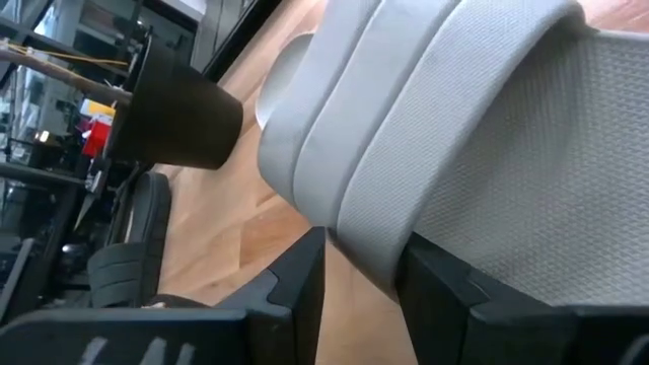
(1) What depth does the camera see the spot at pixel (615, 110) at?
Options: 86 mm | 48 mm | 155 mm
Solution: 86 mm
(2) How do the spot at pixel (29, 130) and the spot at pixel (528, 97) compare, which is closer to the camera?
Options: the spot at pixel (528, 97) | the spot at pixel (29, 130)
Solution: the spot at pixel (528, 97)
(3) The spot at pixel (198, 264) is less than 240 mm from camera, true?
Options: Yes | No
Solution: No
